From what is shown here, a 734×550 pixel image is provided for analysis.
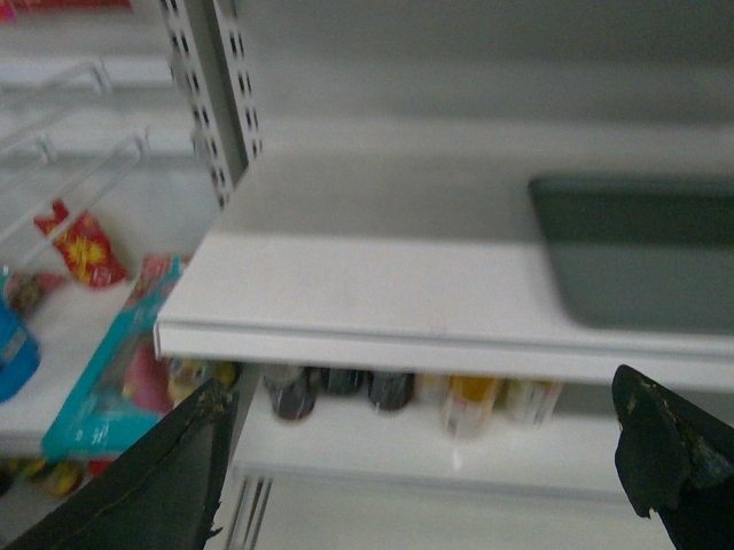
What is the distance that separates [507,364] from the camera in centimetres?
39.3

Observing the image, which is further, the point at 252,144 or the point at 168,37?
the point at 252,144

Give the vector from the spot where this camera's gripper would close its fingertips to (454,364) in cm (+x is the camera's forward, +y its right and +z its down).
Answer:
(29.9, 5.7, 4.8)

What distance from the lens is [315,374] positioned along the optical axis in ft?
2.275

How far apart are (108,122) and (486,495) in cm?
72.0

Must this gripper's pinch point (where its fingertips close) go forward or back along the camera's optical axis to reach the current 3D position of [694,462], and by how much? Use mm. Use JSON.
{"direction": "back", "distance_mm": 24}

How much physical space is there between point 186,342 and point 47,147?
0.449 m

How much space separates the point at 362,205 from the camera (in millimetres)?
553

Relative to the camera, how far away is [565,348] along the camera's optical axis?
15.27 inches

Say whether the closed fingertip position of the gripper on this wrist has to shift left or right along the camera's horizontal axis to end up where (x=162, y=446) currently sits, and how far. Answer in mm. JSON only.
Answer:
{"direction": "left", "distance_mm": 44}

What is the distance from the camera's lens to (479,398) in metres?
0.566

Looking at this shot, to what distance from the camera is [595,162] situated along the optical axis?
0.616 metres

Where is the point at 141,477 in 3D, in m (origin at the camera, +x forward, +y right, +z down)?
(0.070, -0.036, 0.030)

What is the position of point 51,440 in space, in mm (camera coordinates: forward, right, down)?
(579, -414, 200)

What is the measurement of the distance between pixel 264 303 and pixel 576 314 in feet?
0.919

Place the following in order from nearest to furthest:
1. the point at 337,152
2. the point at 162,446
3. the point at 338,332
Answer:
the point at 162,446, the point at 338,332, the point at 337,152

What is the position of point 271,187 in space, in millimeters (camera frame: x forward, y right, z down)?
(587, -136, -122)

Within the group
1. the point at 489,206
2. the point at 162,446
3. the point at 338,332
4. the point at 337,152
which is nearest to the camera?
the point at 162,446

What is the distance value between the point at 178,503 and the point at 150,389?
593 mm

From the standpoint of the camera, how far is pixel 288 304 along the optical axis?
426mm

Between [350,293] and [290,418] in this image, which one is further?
[290,418]

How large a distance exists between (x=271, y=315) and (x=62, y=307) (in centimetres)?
56.2

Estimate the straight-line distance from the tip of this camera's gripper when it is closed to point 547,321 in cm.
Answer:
33.2

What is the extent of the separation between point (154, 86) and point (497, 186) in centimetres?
46.3

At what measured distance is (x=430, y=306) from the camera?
41.9cm

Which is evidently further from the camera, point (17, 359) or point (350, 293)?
point (17, 359)

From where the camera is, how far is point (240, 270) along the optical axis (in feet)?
1.524
